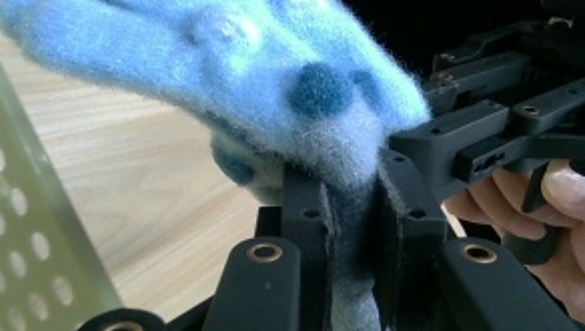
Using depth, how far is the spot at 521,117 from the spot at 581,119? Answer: ~2.2 cm
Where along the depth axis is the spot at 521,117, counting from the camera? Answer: ~12.9 cm
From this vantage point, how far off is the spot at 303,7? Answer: ~9.7 cm
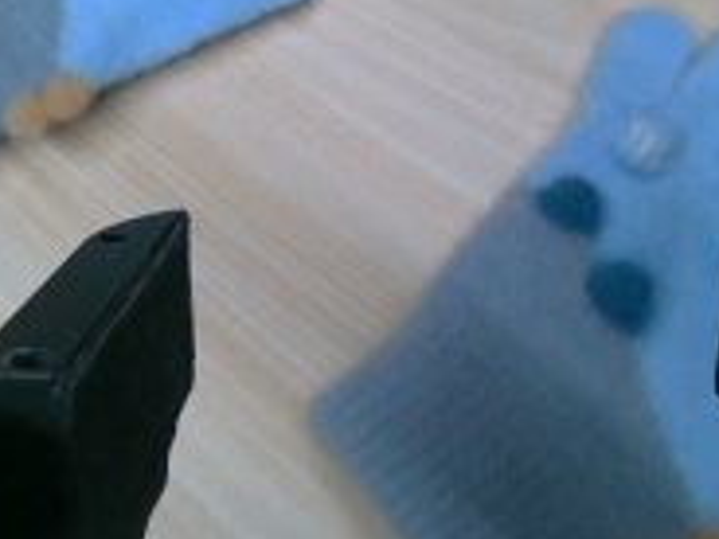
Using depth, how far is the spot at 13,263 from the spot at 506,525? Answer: ~11.8 cm
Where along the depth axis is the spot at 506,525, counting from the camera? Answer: ~14.5 cm
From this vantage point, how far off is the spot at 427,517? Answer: ~14.7 cm
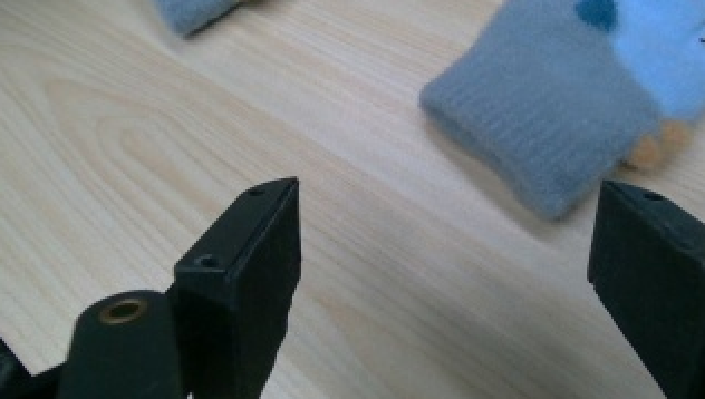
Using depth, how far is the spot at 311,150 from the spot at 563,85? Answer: ~8.2 cm
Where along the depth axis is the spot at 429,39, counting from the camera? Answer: ~17.0 cm
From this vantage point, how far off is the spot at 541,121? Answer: ~12.9 cm
